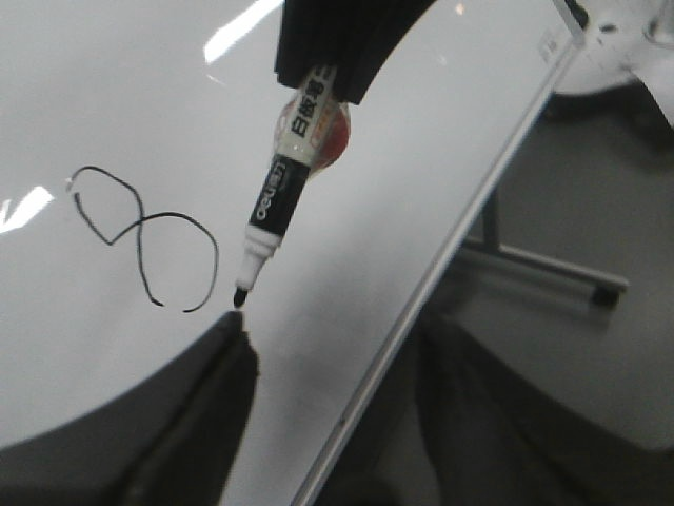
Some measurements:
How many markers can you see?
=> You can see one marker.
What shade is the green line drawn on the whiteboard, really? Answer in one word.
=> Black
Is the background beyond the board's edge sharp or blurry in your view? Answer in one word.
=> Blurry
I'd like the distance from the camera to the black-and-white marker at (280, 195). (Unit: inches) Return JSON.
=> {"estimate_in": 7}
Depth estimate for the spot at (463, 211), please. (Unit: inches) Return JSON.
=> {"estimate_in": 22}
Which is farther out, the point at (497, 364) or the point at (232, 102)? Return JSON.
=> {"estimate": "point at (232, 102)"}
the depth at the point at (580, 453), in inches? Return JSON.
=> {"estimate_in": 3}
